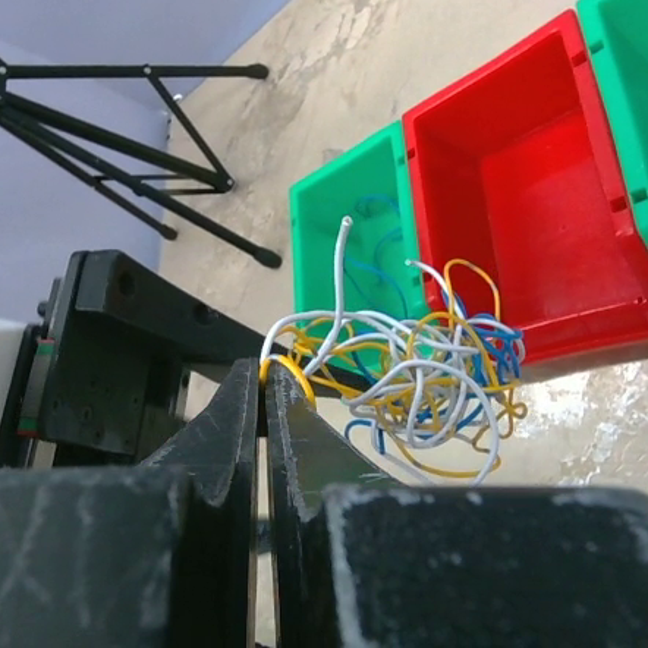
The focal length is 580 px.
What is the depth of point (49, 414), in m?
0.17
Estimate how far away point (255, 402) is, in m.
0.11
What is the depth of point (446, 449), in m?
0.41
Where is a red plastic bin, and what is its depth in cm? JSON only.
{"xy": [516, 179], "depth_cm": 40.7}
